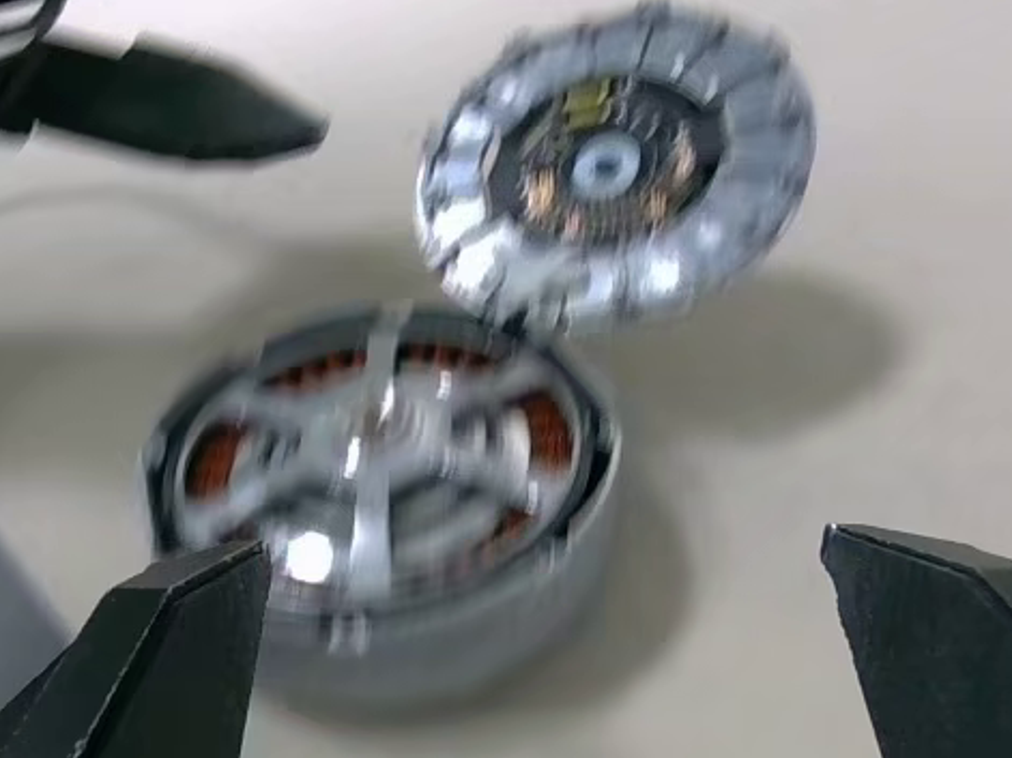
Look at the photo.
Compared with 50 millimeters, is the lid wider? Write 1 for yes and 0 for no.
1
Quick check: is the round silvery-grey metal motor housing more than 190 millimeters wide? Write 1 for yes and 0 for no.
0
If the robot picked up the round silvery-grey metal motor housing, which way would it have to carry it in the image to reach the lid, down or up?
up
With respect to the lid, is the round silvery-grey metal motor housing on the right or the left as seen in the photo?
left
